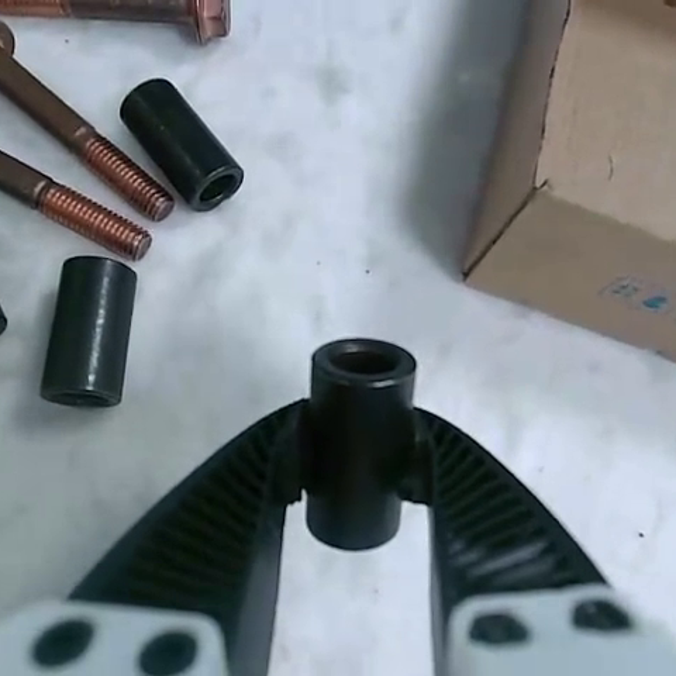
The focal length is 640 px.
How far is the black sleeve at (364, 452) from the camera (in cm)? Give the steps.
Actual size ≈ 4.0 cm
Opposite edges: (360, 338), (368, 548)
Size in pixels = √((368 − 360)² + (548 − 338)²) = 210 px
Depth = focal length × actual size ÷ size in pixels = 640 × 4.0 ÷ 210 = 12.2 cm
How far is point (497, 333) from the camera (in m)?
0.167
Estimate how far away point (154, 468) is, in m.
0.148
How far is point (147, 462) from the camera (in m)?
0.148
